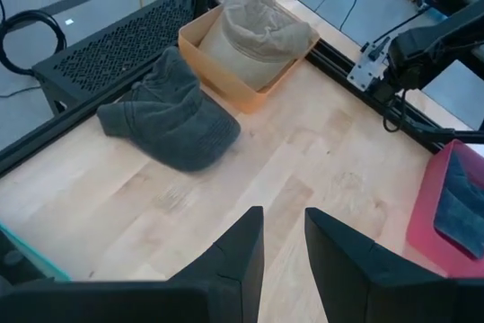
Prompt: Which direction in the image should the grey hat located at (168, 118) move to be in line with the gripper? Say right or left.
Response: right

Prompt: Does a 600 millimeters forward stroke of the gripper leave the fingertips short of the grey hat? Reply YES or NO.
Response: NO

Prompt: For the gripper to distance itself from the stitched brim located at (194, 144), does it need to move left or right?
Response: right

